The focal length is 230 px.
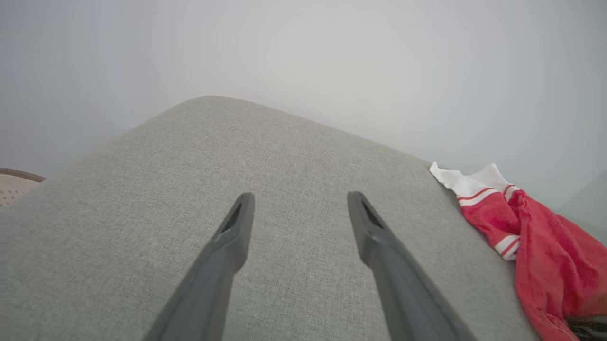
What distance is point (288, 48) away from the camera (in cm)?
55.2

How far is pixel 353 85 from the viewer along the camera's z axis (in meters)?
0.57

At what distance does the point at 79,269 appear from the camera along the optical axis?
0.17m

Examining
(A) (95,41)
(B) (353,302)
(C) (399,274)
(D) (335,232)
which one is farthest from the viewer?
(A) (95,41)

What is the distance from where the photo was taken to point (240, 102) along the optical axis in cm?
47.8

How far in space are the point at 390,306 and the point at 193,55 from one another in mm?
719

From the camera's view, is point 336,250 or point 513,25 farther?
point 513,25

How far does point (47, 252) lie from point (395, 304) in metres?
0.25

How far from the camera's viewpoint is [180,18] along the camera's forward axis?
0.56m

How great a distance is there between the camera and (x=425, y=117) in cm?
59.1

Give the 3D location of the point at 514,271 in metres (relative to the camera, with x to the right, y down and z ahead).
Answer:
(0.249, 0.107, 0.264)

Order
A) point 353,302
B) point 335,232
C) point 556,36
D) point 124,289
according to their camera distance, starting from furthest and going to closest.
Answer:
point 556,36 → point 335,232 → point 353,302 → point 124,289

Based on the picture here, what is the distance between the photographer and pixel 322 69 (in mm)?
566

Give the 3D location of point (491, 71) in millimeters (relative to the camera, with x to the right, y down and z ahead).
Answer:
(424, -250, 510)

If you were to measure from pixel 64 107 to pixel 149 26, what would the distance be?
29.8 cm

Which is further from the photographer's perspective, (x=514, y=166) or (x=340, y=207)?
(x=514, y=166)

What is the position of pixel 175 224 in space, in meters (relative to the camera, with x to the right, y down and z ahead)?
(-0.116, 0.040, 0.209)

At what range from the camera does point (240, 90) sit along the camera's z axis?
630 millimetres

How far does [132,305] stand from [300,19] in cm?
58.6

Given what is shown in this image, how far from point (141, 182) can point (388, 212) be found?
280mm

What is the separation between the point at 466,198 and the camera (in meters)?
0.33

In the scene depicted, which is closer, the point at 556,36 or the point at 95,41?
the point at 556,36

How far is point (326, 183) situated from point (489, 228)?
0.717 ft
